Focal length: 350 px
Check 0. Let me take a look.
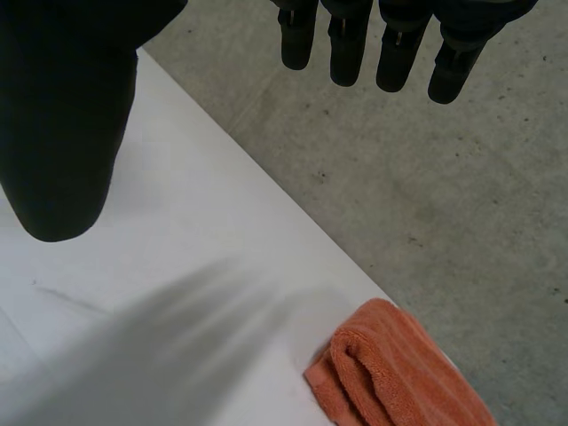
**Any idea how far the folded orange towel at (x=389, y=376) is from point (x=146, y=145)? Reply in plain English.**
About 37 centimetres, straight-line.

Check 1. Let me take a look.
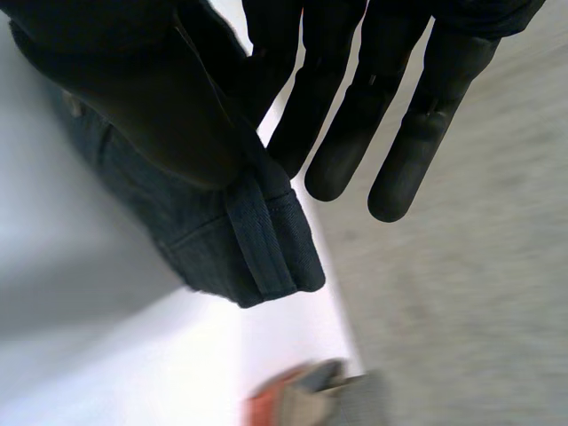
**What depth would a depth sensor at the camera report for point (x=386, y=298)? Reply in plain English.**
Around 73 centimetres.

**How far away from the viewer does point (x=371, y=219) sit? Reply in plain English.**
It's roughly 75 centimetres from the lens.

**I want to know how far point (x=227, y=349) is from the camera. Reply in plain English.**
The depth is 44 centimetres.

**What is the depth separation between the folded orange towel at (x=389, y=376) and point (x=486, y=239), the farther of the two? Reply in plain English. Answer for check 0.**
Around 30 centimetres deeper.

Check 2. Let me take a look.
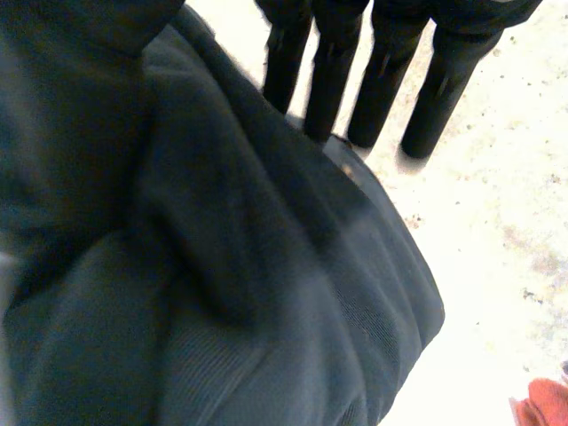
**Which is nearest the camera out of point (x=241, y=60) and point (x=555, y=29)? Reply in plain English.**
Pretty sure it's point (x=555, y=29).

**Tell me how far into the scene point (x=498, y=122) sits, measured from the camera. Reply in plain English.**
I'd say 56 centimetres.

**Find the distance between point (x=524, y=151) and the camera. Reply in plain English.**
Depth: 55 centimetres.

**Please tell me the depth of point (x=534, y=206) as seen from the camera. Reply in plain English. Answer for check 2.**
54 centimetres.

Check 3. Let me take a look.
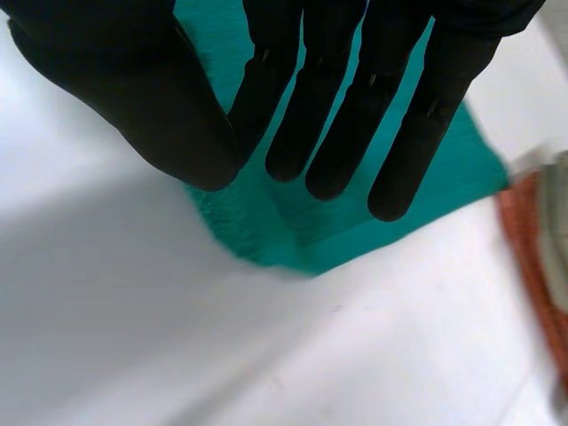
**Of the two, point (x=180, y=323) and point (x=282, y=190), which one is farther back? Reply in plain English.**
That's point (x=282, y=190).

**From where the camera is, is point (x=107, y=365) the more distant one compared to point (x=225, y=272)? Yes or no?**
No

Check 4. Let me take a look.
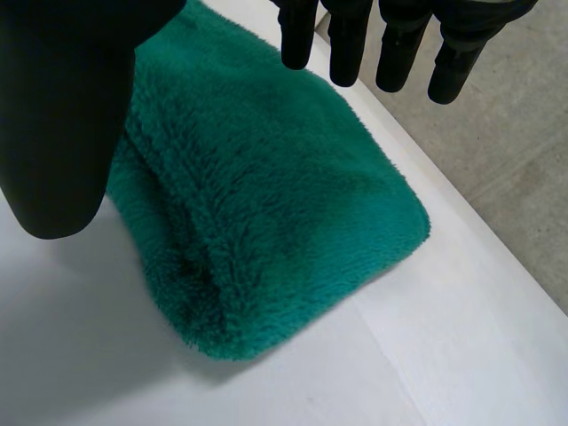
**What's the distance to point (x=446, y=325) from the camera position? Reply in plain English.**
About 25 centimetres from the camera.

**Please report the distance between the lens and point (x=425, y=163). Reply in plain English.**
It's roughly 63 centimetres from the lens.

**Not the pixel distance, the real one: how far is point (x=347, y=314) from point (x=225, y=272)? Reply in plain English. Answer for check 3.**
My estimate is 8 centimetres.

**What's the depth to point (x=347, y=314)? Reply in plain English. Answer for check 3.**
It's 22 centimetres away.

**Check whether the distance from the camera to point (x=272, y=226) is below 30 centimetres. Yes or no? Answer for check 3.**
Yes

